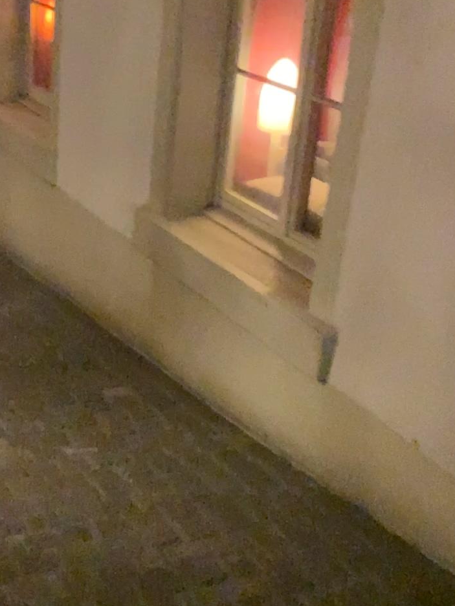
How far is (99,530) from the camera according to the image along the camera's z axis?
8.59ft

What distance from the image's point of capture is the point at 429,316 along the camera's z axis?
2.50 m

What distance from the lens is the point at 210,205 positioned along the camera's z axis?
3854mm

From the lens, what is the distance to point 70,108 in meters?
4.55

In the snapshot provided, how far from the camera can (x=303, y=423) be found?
299 centimetres

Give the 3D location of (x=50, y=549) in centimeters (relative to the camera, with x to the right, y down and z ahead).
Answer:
(-44, 61, 251)

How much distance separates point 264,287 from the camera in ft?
10.2

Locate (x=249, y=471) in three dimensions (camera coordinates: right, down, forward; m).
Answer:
(0.07, 0.49, 2.99)

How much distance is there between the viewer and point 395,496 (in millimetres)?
2638

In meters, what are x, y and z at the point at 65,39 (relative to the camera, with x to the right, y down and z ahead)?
(-0.70, -1.13, 4.54)

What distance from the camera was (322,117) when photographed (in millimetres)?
3286

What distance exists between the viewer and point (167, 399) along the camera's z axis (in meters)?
3.54

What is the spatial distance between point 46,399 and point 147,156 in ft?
3.24
